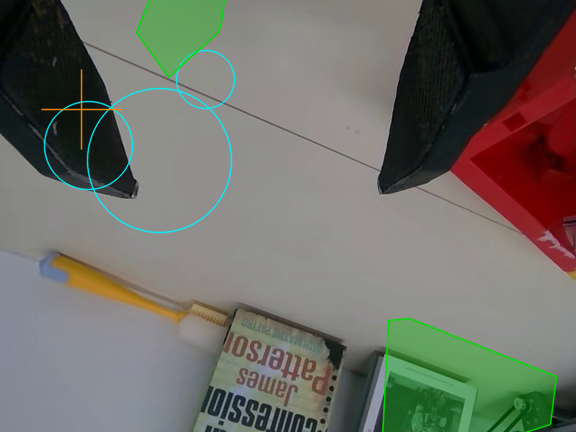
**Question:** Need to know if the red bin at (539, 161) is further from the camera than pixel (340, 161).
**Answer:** no

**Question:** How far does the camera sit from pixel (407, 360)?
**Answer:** 541 mm

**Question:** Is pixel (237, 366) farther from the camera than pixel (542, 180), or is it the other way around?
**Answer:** pixel (237, 366)

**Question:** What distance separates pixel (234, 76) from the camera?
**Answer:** 241 mm

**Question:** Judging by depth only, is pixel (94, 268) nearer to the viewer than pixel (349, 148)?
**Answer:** no

